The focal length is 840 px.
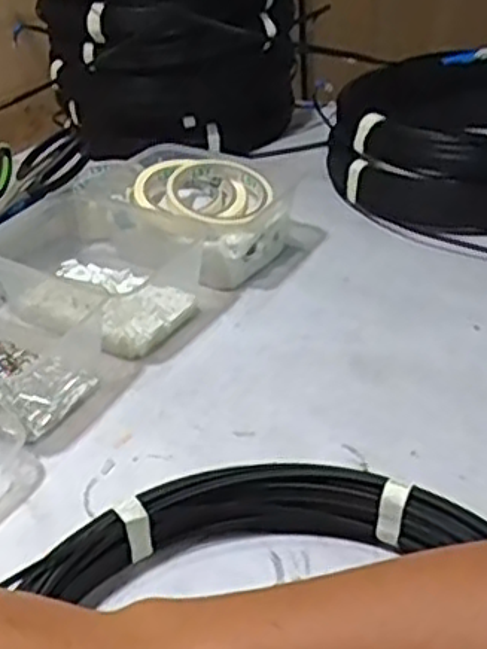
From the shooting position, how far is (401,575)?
1.083ft

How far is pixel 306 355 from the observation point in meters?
0.638

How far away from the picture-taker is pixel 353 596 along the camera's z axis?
326mm

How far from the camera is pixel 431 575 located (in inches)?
12.95

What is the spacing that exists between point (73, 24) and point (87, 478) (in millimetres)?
539

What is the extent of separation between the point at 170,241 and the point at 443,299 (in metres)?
0.228

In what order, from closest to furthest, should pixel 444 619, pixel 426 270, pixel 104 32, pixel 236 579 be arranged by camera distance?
pixel 444 619, pixel 236 579, pixel 426 270, pixel 104 32

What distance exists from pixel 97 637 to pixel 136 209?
0.465 m

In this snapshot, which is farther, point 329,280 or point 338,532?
point 329,280

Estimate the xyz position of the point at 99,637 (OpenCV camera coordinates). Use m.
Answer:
(-0.056, 0.121, 0.316)

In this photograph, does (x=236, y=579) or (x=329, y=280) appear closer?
(x=236, y=579)

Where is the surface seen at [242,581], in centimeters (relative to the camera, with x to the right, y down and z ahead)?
(-0.1, 14.2, 45.9)

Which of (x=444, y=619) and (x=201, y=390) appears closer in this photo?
(x=444, y=619)

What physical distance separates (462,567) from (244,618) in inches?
3.41

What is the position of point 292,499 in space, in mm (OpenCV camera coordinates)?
(27, 98, 470)

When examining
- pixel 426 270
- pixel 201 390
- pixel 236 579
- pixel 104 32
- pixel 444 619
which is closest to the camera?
pixel 444 619

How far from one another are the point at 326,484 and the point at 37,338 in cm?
32.0

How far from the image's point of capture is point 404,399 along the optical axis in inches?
22.87

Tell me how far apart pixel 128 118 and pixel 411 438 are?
1.757 ft

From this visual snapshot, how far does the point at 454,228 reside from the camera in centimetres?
76.3

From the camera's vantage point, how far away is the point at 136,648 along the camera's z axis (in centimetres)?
31.4

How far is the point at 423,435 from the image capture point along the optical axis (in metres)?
0.546

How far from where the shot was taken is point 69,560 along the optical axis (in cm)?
42.5
